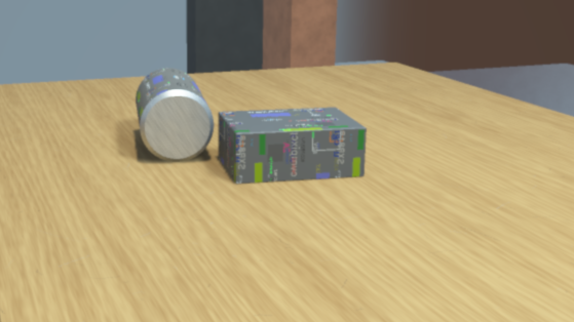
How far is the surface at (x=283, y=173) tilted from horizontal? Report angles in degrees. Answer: 90
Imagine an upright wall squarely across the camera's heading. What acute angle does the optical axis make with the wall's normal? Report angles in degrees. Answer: 16
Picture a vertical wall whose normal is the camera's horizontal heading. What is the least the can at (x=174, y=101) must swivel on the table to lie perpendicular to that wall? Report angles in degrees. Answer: 12
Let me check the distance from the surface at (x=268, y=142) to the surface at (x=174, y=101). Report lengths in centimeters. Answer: 10
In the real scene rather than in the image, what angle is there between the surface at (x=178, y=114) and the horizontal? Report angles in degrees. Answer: 90
